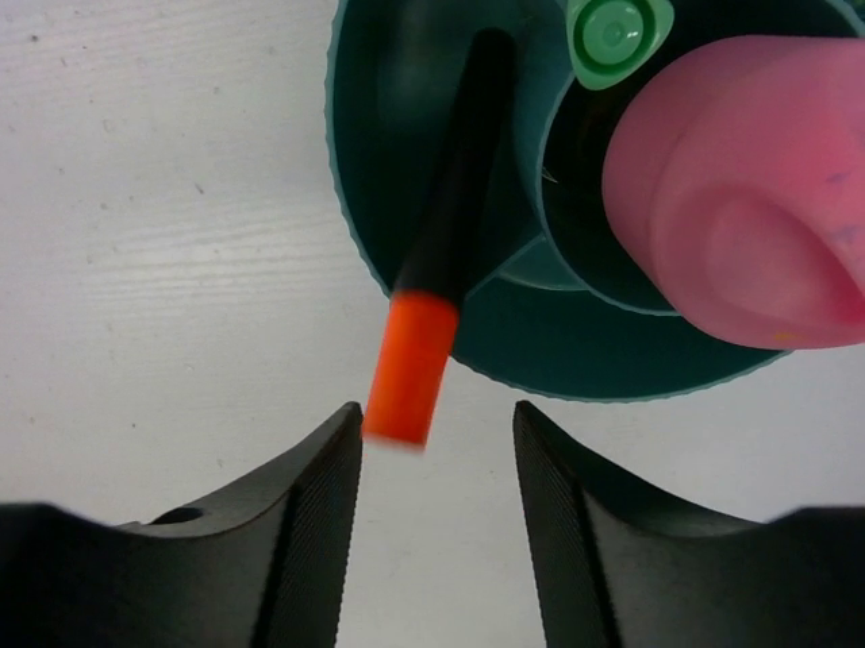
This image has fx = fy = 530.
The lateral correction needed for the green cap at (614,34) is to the right.
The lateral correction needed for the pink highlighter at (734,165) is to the right.
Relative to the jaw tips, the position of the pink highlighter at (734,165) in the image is higher.
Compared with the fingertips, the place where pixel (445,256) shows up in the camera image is higher.
